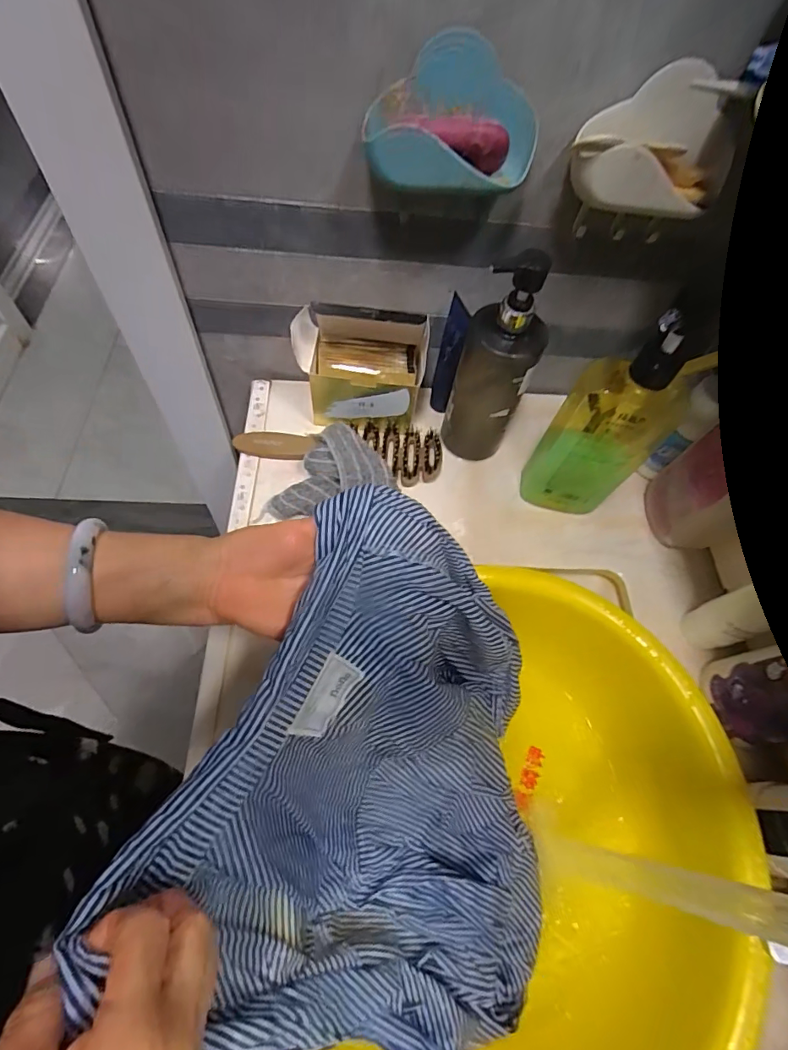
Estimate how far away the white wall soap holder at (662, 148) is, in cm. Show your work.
Edges: (570, 149), (734, 149)
Actual size ≈ 11.6 cm
Size in pixels = 734 − 570 = 164 px
Focal length ≈ 470 px
Distance = focal length × actual size ÷ size in pixels = 470 × 11.6 ÷ 164 = 33.2 cm
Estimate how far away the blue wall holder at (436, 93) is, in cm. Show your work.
Edges: (363, 122), (537, 122)
Actual size ≈ 11.9 cm
Size in pixels = 537 − 363 = 174 px
Distance = focal length × actual size ÷ size in pixels = 470 × 11.9 ÷ 174 = 32.1 cm
